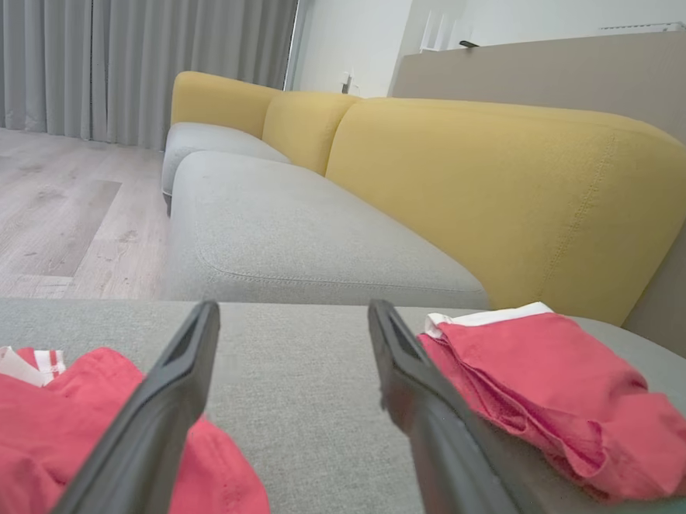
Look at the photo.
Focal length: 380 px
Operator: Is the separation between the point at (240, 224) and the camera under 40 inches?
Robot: yes
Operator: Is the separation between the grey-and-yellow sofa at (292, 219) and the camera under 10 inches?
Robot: no
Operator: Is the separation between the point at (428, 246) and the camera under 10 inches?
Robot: no
